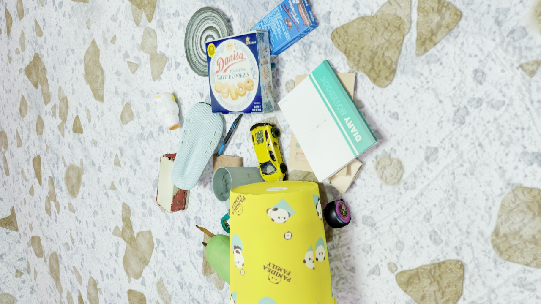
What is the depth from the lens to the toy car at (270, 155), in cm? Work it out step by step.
Opposite edges: (263, 122), (274, 181)
Physical size across the line of sight ≈ 14.1 cm
Size in the image = √((274 - 263)² + (181 - 122)²) = 60 px
Focal length ≈ 390 px
Distance from the camera = focal length × physical size / size in the image = 390 × 14.1 / 60 = 91.7 cm
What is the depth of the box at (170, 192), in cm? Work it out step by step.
Opposite edges: (175, 153), (169, 212)
Physical size across the line of sight ≈ 17.8 cm
Size in the image = √((175 - 169)² + (212 - 153)²) = 59 px
Distance from the camera = focal length × physical size / size in the image = 390 × 17.8 / 59 = 117.7 cm
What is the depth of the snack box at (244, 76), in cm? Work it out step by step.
Opposite edges: (249, 31), (249, 113)
Physical size across the line of sight ≈ 19.5 cm
Size in the image = 113 - 31 = 82 px
Distance from the camera = focal length × physical size / size in the image = 390 × 19.5 / 82 = 92.7 cm
